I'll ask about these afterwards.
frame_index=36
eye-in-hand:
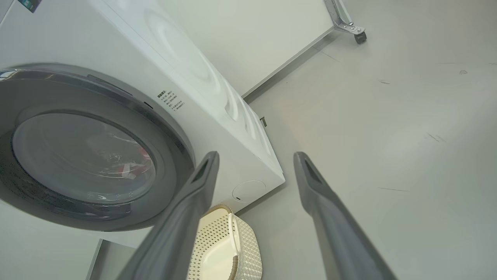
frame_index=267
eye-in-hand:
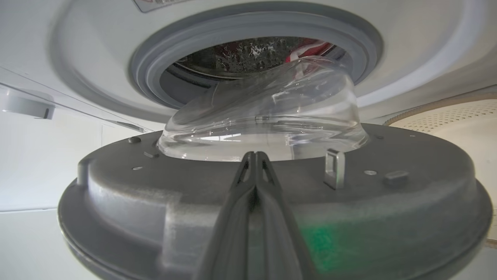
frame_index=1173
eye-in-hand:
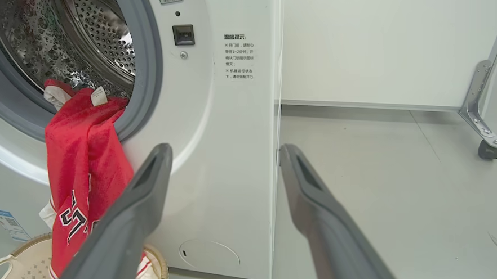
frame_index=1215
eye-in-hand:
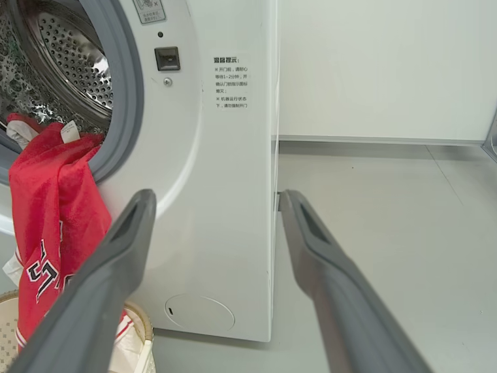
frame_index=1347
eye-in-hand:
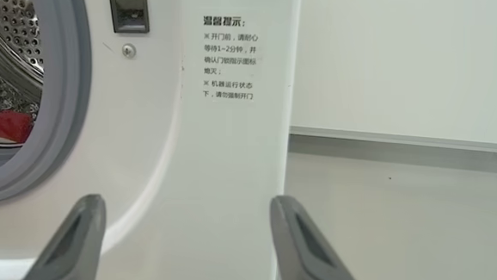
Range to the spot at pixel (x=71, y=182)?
About 0.311 metres.
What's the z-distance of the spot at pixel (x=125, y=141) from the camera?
About 0.289 metres.
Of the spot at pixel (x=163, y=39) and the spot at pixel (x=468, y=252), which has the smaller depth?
The spot at pixel (x=163, y=39).
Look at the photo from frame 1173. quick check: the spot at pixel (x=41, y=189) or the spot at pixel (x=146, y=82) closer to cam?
The spot at pixel (x=146, y=82).
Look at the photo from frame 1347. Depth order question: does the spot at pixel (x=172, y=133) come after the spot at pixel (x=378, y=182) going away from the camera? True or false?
False.
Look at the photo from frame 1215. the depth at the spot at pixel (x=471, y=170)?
About 0.987 metres.
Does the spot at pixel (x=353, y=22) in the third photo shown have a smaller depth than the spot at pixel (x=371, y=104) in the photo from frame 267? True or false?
False.
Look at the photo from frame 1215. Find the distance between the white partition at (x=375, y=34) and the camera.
About 0.811 metres.
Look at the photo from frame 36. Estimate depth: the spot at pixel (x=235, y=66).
About 0.944 metres.
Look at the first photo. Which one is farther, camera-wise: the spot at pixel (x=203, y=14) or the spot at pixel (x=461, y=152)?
The spot at pixel (x=203, y=14).
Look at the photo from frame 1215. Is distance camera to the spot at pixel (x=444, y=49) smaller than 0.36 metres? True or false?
False.
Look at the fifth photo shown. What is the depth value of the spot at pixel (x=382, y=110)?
About 0.920 metres.
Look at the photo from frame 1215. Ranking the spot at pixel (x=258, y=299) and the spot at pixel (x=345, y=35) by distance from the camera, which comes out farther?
The spot at pixel (x=345, y=35).
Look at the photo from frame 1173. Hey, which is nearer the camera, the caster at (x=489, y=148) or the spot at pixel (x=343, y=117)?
The caster at (x=489, y=148).
